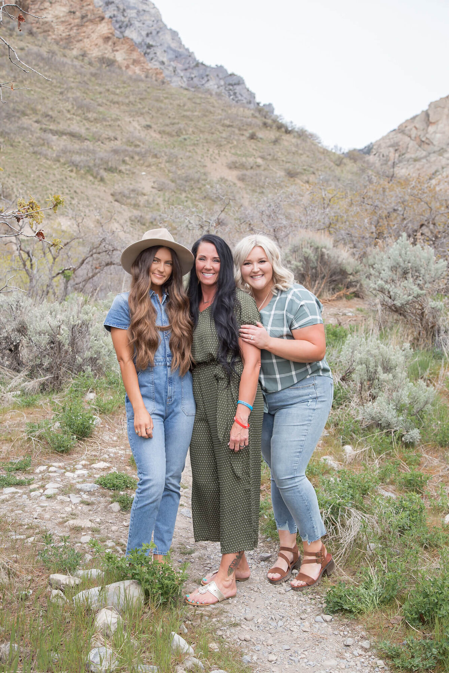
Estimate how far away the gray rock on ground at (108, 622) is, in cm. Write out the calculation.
Edges: (115, 609), (99, 630)
Real span: about 11.5 cm
Span in the image = sqrt((115 - 99)^2 + (630 - 609)^2) = 26 px
Focal length: about 480 px
Depth = focal length * real span / span in the image = 480 * 11.5 / 26 = 212.3 cm
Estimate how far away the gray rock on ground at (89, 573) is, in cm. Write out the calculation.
Edges: (74, 574), (104, 573)
Real span: about 15.8 cm
Span in the image = sqrt((104 - 74)^2 + (574 - 573)^2) = 30 px
Depth = focal length * real span / span in the image = 480 * 15.8 / 30 = 252.8 cm
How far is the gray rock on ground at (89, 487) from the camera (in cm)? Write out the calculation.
Edges: (76, 487), (99, 487)
Real span: about 18.3 cm
Span in the image = 99 - 76 = 23 px
Depth = focal length * real span / span in the image = 480 * 18.3 / 23 = 381.9 cm
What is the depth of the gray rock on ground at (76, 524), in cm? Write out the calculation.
Edges: (64, 524), (92, 523)
Real span: about 18.6 cm
Span in the image = sqrt((92 - 64)^2 + (524 - 523)^2) = 28 px
Depth = focal length * real span / span in the image = 480 * 18.6 / 28 = 318.9 cm
